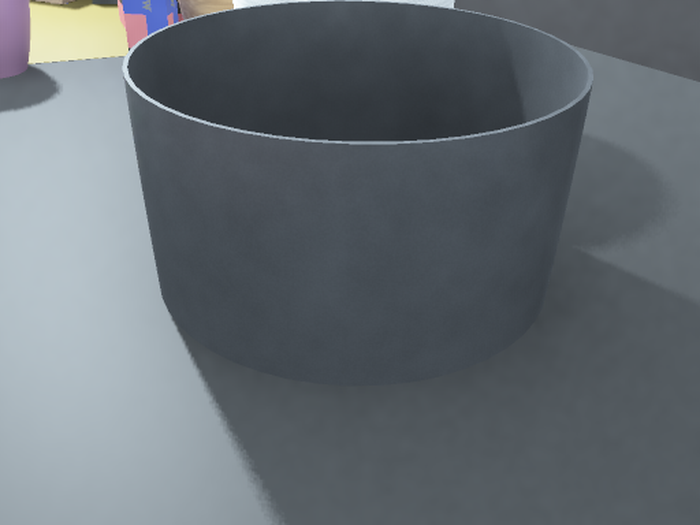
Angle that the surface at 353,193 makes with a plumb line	1°
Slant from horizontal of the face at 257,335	87°
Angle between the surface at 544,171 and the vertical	1°
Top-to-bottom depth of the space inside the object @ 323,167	8.9 centimeters
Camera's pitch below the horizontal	31°
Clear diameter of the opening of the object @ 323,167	16.9 centimeters
